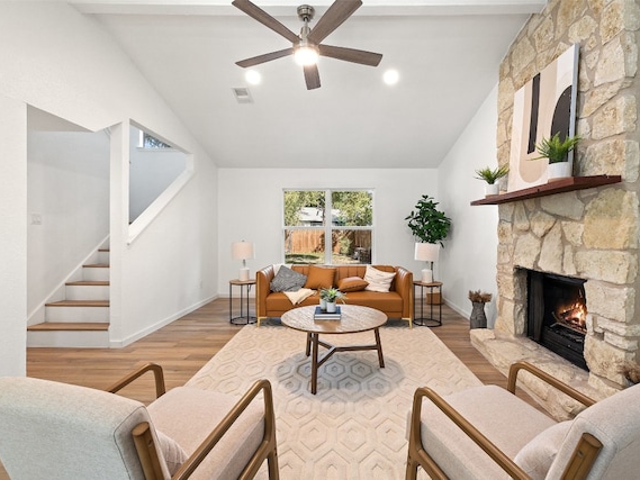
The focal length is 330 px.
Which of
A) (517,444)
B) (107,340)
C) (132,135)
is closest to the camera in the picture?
(517,444)

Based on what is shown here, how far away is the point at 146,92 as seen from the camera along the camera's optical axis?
4.09 m

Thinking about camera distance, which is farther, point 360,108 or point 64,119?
point 360,108

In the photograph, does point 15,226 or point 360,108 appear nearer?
point 15,226

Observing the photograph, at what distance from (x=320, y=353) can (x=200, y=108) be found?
3.67m

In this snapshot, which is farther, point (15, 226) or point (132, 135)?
point (132, 135)

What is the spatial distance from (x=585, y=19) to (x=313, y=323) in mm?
3146

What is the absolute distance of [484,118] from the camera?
434 centimetres

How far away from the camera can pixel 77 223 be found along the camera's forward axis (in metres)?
4.52

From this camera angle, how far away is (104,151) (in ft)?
16.1

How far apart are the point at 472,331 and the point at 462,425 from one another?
9.07 feet

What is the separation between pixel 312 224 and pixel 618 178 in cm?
492

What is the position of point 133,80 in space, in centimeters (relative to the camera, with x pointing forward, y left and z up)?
(385, 214, 184)

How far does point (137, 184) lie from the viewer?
6.26m

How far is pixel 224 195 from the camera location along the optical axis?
6404mm

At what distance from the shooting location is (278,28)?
249 centimetres

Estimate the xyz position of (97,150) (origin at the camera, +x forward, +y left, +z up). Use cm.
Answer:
(480, 318, 129)

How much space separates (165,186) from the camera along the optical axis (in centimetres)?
628

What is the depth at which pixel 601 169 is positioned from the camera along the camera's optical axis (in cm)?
216

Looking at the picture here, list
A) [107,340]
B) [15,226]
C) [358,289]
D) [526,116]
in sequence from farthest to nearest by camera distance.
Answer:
[358,289] > [107,340] > [526,116] > [15,226]

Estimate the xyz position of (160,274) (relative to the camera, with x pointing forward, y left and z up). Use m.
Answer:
(4.38, 2.09, -0.46)

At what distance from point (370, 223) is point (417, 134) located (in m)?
1.92

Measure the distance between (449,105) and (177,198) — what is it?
406cm
